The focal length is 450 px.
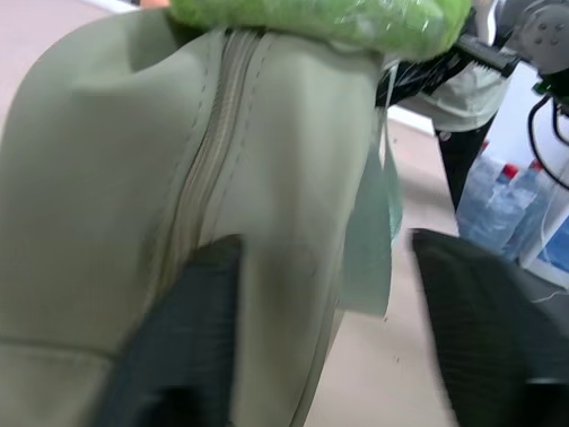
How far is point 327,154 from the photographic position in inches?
4.15

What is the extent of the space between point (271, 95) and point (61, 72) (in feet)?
0.17

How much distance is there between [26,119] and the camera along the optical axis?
0.11 metres

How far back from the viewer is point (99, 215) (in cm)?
10.6

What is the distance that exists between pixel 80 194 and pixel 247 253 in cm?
4.2

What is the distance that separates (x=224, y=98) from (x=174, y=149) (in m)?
0.02

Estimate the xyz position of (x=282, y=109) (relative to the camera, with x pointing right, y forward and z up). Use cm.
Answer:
(0.0, 10.7, 2.5)

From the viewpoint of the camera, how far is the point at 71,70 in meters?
0.11

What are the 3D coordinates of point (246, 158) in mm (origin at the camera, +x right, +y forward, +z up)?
(-9, 106, 13)

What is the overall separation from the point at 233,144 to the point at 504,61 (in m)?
0.25

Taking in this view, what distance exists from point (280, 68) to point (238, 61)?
0.036 feet

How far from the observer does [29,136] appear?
0.10 metres

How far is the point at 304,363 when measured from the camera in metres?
0.11

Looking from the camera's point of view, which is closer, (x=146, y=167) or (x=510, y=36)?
(x=146, y=167)

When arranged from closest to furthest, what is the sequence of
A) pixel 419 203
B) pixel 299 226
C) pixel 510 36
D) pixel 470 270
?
pixel 470 270 → pixel 299 226 → pixel 510 36 → pixel 419 203

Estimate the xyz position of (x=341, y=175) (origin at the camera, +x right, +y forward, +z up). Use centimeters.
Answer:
(1.3, 10.5, 0.9)

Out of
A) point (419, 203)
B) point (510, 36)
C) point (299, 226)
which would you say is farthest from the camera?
point (419, 203)

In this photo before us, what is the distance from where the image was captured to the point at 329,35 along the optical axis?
11.3cm

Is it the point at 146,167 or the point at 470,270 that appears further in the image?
the point at 146,167

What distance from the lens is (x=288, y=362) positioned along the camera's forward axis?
108 millimetres

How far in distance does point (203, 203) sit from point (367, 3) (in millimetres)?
64

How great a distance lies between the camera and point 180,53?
0.11 metres

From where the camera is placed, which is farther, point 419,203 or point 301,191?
point 419,203
